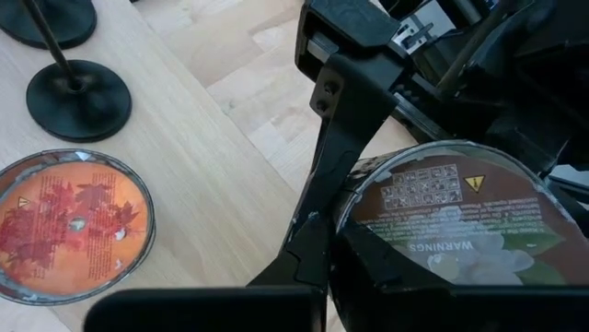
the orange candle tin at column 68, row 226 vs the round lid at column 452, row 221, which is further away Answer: the orange candle tin
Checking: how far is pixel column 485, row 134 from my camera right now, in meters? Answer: 0.120 m
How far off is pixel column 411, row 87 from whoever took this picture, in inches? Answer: 4.7 in
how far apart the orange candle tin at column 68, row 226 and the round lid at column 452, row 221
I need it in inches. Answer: 7.3 in
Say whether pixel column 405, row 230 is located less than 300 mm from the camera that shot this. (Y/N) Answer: Y
